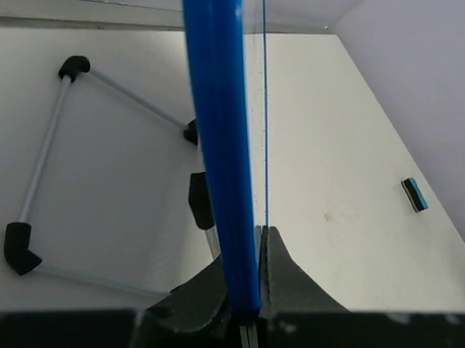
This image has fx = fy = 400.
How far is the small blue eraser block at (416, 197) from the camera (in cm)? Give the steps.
True span ≈ 7.3 cm
Endpoints: (406, 178), (423, 210)
Span in the image = sqrt((423 - 406)^2 + (210 - 178)^2) = 36 px
Distance = focal length * true span / span in the image = 400 * 7.3 / 36 = 81.1 cm
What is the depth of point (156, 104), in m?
0.33
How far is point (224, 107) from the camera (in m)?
0.05
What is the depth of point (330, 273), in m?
0.43
